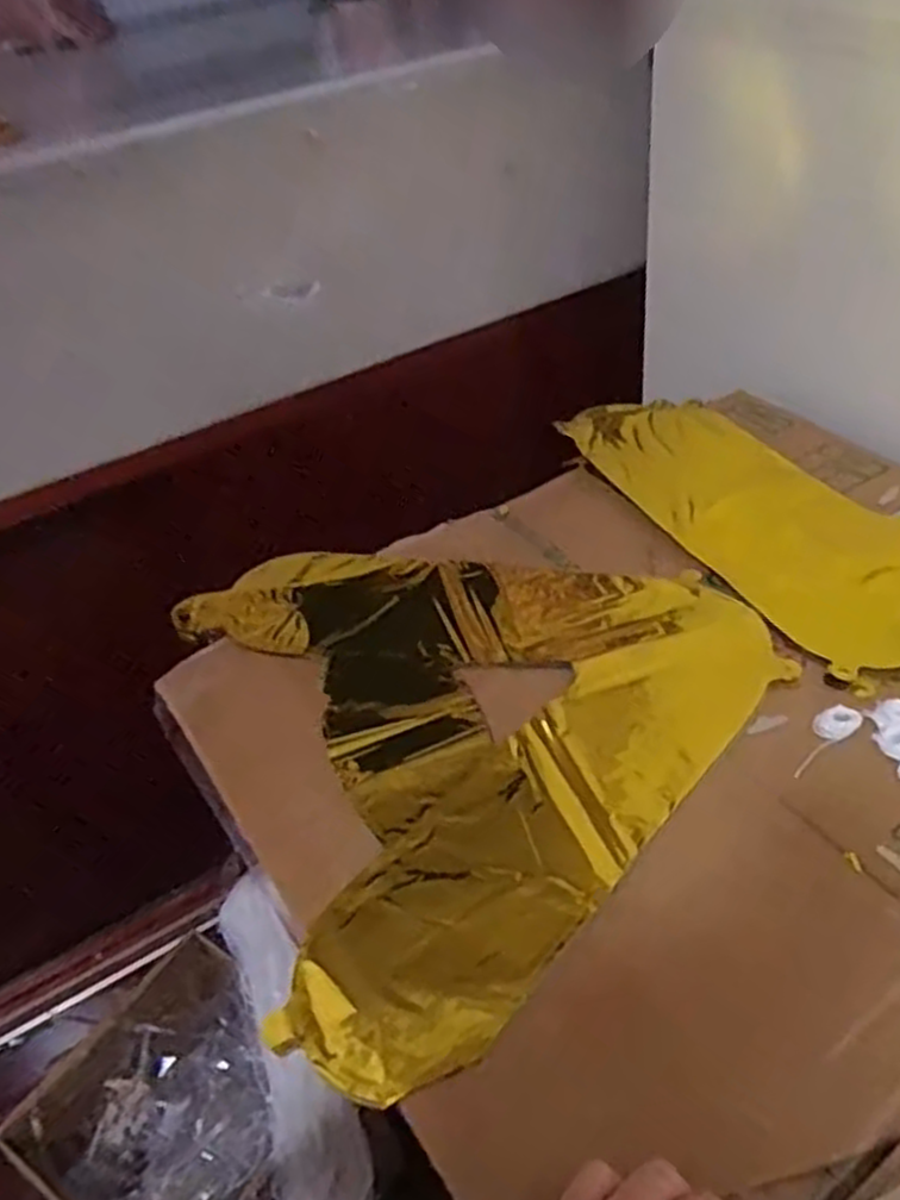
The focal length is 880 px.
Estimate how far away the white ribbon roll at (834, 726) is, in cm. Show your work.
Edges: (812, 724), (862, 724)
True size ≈ 2.9 cm
Size in the image = 862 - 812 = 50 px
Depth = focal length × true size / size in the image = 880 × 2.9 / 50 = 51.0 cm
